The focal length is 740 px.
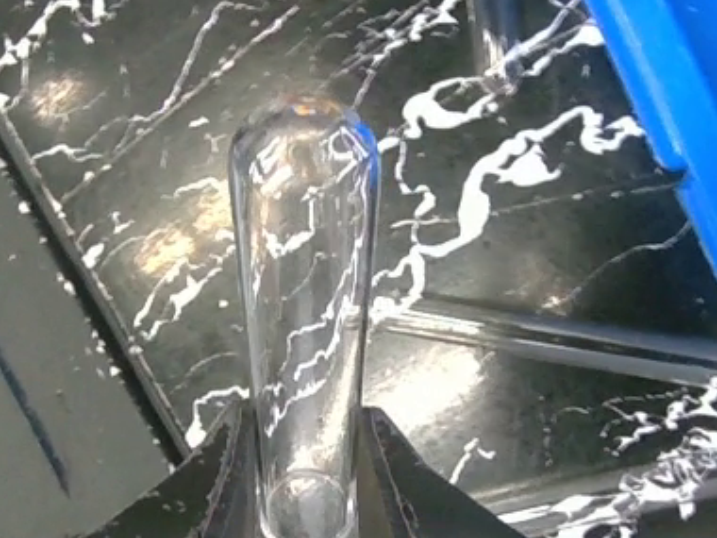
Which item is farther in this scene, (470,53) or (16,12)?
(16,12)

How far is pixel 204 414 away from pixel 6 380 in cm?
11.7

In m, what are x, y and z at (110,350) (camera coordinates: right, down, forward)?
(-0.125, 0.041, 0.364)

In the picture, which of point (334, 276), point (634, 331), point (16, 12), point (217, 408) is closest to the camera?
point (334, 276)

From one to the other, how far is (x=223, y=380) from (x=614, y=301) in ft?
0.580

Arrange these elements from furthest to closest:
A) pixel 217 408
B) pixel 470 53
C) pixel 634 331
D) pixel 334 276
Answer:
pixel 217 408 > pixel 470 53 > pixel 634 331 > pixel 334 276

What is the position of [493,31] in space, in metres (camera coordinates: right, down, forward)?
(0.055, -0.097, 0.315)

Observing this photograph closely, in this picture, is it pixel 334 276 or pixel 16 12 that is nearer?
pixel 334 276

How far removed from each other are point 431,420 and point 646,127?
0.148m

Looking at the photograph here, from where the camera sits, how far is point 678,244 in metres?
0.293

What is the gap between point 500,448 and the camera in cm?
31.0

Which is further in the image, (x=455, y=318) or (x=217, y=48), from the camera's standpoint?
(x=217, y=48)

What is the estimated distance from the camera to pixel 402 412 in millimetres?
322

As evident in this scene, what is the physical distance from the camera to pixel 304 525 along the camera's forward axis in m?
0.133

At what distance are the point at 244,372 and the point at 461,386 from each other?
0.101m

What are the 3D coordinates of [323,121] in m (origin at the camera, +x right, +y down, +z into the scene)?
(-0.005, -0.019, 0.100)

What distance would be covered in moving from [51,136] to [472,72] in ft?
0.700

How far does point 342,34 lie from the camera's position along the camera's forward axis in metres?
0.333

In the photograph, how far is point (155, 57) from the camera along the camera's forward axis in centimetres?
36.0

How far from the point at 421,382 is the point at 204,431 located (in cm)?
10.9

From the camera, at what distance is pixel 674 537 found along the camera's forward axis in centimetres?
29.0

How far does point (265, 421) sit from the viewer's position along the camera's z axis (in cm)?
12.6

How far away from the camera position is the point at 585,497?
11.80 inches
